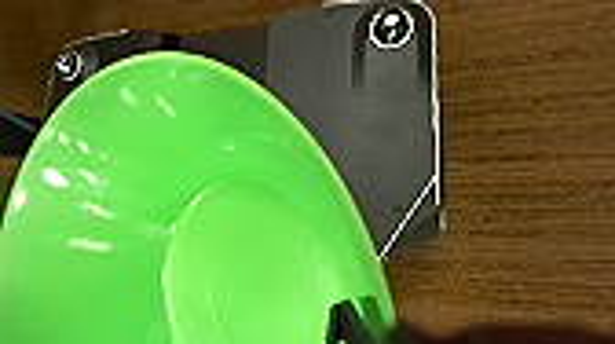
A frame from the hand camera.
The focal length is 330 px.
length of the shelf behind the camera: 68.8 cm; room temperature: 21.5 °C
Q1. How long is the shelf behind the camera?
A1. 68.8 cm

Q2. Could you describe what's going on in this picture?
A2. A shiny, bright green bowl fills much of the left and lower part of the view. Behind it is a flat dark grey object with round, shiny fittings at its upper corners, on a brown wood-grain surface. A dark, pointed shape pokes in at the bottom edge, in front of the bowl.

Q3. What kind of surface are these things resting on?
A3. A brown wood-grain surface.

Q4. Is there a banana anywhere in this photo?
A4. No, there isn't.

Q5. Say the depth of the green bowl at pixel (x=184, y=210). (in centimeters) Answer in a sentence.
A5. Along the camera's viewing axis, the green bowl at pixel (x=184, y=210) is 19.3 centimeters out.

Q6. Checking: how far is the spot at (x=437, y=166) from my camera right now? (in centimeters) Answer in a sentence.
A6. Measured from the camera, the spot at (x=437, y=166) is 39.9 centimeters away.

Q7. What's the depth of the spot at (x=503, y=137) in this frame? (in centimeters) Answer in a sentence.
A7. Measured from the camera, the spot at (x=503, y=137) is 62.4 centimeters away.

